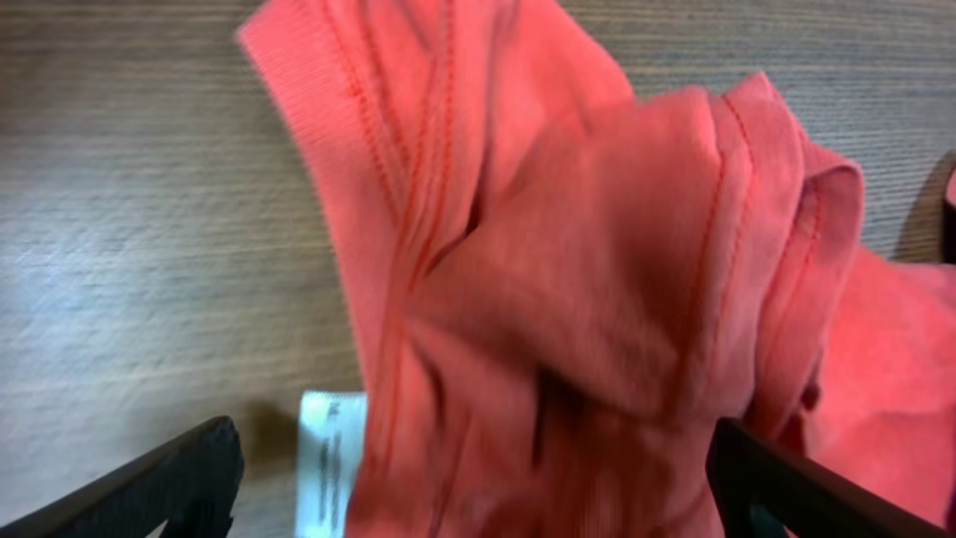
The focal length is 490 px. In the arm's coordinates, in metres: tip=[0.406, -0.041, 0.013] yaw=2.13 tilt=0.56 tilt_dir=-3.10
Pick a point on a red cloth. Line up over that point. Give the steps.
Red cloth: pixel (616, 283)
Going straight down, the gripper lands at: (459, 425)
Error right in the image ≈ 0.027 m
Error up in the image ≈ 0.032 m
Image right, in the arm's axes = (cos(yaw), sin(yaw)) = (cos(2.13), sin(2.13)) = (-0.531, 0.848)
Image up, in the arm's axes = (-sin(yaw), cos(yaw)) = (-0.848, -0.531)
Move = error right * image right + error up * image up = 0.027 * (-0.531, 0.848) + 0.032 * (-0.848, -0.531) = (-0.041, 0.006) m
Goal = tip + move = (0.406, -0.041) + (-0.041, 0.006) = (0.365, -0.035) m
Length of the move = sqrt((-0.041)^2 + 0.006^2) = 0.041 m
Lined up before the move (within 0.02 m)? 0.041 >= 0.02, so no
